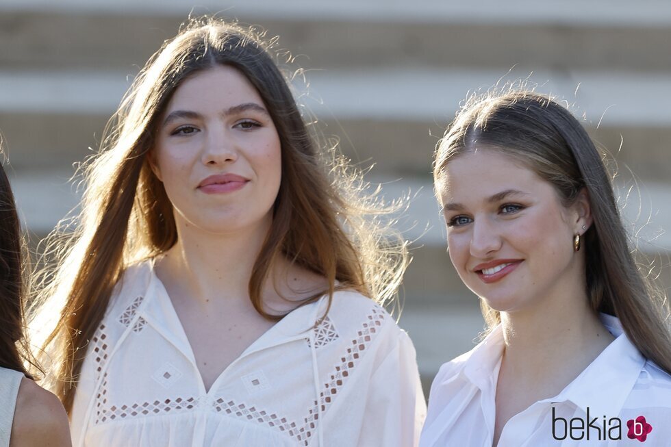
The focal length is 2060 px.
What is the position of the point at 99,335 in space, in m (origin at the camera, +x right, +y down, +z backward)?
(-0.68, 0.32, -5.96)

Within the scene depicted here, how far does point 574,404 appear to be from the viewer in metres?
4.72

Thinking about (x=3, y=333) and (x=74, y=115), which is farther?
(x=74, y=115)

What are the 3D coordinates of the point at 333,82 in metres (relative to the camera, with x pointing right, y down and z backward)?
(-0.01, -0.62, -9.00)

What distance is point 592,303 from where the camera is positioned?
505 centimetres

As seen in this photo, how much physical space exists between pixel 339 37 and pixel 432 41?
409 mm

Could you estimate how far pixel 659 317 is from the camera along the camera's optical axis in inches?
196

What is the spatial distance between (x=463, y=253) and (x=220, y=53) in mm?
1326

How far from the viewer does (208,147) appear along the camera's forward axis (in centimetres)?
568

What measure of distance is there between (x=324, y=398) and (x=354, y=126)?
10.7ft

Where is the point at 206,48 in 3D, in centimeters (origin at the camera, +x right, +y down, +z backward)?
(-38, -51, -603)

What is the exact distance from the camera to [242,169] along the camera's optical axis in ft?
18.9

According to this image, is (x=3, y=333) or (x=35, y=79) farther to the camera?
(x=35, y=79)

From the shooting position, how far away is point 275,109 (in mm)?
6031

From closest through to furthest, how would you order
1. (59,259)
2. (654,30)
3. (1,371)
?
1. (1,371)
2. (59,259)
3. (654,30)

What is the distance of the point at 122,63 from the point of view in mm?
9187

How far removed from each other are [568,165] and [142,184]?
1935 millimetres

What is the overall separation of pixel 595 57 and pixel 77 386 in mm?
3846

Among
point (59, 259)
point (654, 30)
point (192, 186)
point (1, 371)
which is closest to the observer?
point (1, 371)

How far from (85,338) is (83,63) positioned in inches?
136

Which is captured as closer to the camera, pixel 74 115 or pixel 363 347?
pixel 363 347

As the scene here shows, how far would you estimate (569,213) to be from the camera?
16.1 feet

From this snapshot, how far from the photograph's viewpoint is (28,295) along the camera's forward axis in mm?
5187
